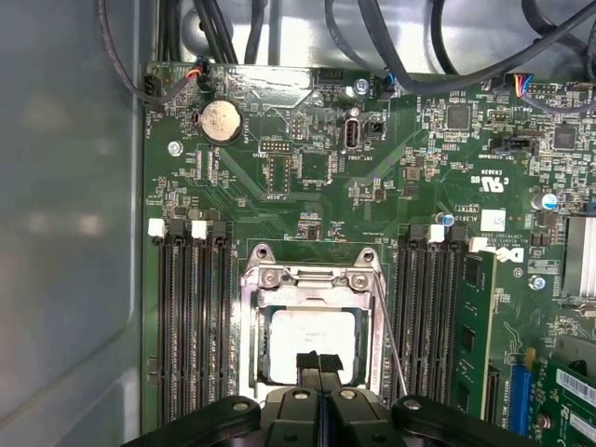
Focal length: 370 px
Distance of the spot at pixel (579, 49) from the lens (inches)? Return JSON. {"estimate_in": 7.5}
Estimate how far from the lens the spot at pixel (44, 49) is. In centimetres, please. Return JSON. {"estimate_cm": 11.7}
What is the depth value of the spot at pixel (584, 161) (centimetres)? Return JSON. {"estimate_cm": 19.7}
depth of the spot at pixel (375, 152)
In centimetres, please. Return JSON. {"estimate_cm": 19.5}
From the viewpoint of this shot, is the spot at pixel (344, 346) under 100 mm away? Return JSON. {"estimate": false}
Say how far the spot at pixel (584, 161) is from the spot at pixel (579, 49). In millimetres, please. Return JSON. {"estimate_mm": 58}
